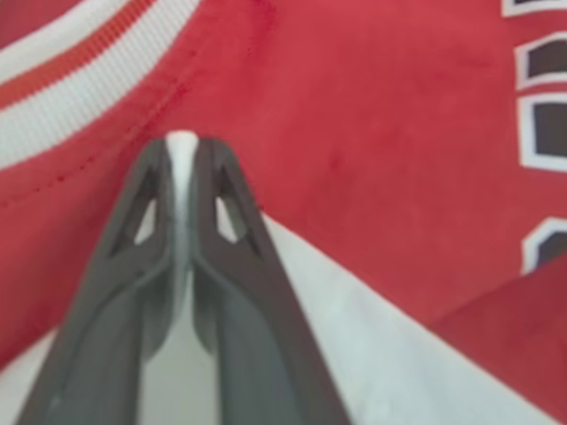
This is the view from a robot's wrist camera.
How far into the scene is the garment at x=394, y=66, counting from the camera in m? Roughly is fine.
0.11 m
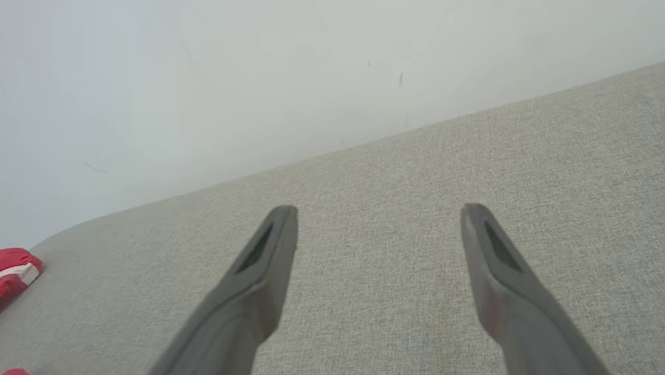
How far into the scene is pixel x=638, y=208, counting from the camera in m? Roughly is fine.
0.22 m
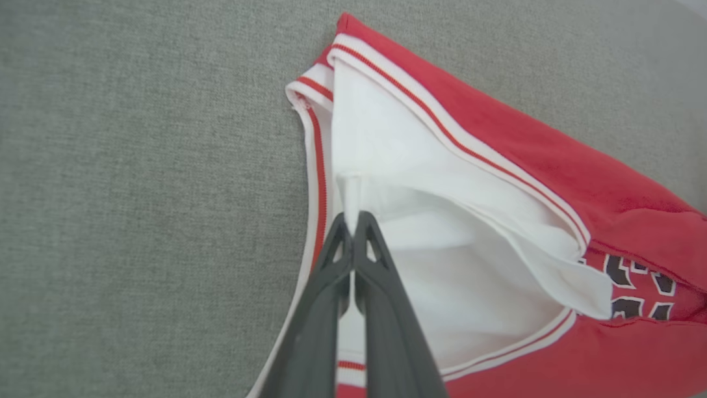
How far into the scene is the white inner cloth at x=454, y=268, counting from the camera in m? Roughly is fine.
0.15 m
